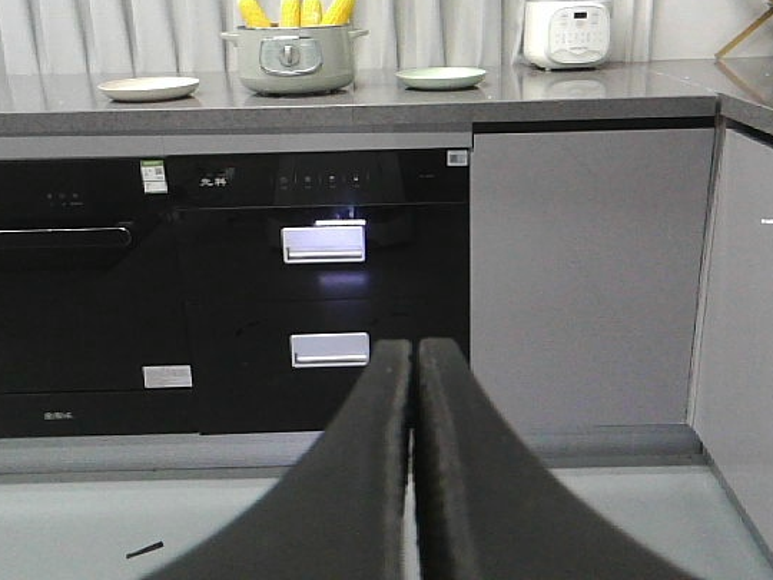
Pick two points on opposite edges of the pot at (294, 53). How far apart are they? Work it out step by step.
Actual size ≈ 12.6 cm
Endpoints: (294, 27), (295, 93)
Size in pixels = √((295 − 294)² + (93 − 27)²) = 66 px
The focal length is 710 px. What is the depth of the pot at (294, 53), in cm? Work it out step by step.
Depth = focal length × actual size / size in pixels = 710 × 12.6 / 66 = 135.5 cm
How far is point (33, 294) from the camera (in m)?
1.439
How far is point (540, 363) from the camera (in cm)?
150.7
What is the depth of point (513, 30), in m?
1.899
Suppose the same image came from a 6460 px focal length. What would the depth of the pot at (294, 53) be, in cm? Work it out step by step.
Depth = focal length × actual size / size in pixels = 6460 × 12.6 / 66 = 1233.3 cm
